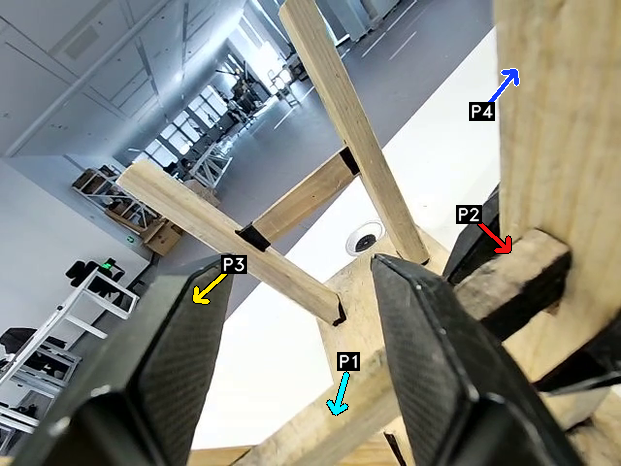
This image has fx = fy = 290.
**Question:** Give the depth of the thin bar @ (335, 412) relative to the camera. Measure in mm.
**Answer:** Approx. 86 mm

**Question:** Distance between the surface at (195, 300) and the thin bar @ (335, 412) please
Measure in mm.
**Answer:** Approx. 52 mm

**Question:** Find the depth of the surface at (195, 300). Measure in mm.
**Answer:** Approx. 72 mm

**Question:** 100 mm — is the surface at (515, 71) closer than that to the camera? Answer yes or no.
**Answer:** Yes

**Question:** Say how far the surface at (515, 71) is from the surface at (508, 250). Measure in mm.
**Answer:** Approx. 42 mm

